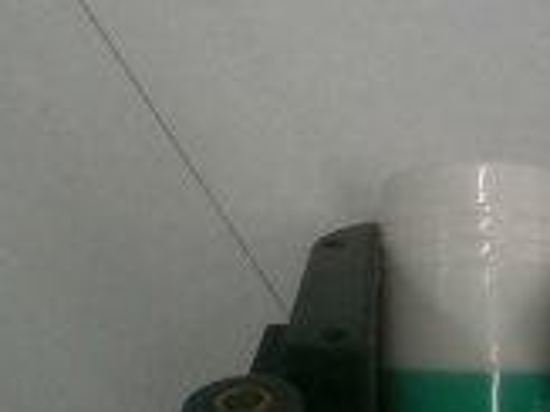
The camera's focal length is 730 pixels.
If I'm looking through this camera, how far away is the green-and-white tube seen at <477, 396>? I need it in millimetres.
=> Approximately 70 millimeters.
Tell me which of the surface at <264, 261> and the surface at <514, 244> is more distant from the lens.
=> The surface at <264, 261>.
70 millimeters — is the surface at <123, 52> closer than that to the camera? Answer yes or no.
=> No.
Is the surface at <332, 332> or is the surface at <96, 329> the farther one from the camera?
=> The surface at <96, 329>.
